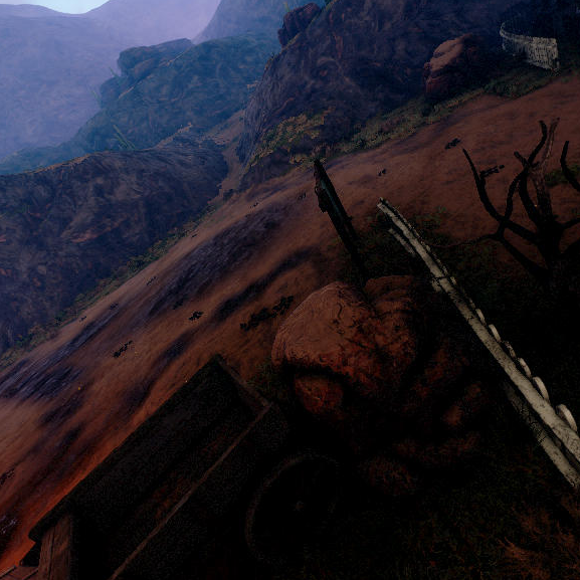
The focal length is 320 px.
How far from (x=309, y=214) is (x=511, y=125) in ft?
23.1

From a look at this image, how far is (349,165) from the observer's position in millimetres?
15699

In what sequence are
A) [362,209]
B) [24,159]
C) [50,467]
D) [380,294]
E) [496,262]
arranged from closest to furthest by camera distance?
[380,294] < [496,262] < [50,467] < [362,209] < [24,159]

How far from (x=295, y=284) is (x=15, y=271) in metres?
30.0

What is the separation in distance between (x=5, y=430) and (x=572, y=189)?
1777cm

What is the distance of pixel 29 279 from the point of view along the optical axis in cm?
2697

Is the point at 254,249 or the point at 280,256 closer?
the point at 280,256

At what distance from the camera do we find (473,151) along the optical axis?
30.6 feet

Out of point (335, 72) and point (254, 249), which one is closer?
point (254, 249)

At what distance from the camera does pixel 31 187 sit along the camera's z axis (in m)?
31.5

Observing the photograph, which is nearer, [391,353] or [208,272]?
[391,353]

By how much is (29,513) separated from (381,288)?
8539 mm

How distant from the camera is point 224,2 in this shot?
238 ft

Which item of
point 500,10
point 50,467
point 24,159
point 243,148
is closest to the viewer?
point 50,467

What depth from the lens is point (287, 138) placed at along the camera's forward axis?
76.0 ft

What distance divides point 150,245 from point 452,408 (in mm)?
28421

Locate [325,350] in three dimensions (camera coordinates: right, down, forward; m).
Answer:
(0.35, 0.59, 3.15)

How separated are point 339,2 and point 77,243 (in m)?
29.0

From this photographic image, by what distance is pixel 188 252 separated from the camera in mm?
19602

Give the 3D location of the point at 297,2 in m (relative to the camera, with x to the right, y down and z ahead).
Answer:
(1.42, -55.27, 61.05)

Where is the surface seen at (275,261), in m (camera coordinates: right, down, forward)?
(-0.46, -0.94, 10.72)

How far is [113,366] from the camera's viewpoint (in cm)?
1114

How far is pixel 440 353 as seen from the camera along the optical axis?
10.9ft
